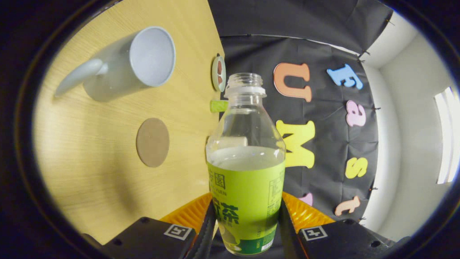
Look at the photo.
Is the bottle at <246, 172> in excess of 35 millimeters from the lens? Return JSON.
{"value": true}

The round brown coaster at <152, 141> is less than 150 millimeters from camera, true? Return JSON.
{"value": false}

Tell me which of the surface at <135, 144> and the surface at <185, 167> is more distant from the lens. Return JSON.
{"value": "surface at <185, 167>"}

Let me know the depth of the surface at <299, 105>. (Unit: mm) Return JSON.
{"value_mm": 839}

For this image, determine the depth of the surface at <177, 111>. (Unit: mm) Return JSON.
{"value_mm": 418}

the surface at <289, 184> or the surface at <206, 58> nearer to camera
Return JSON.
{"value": "surface at <206, 58>"}

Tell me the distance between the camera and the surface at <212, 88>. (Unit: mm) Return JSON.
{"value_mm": 742}

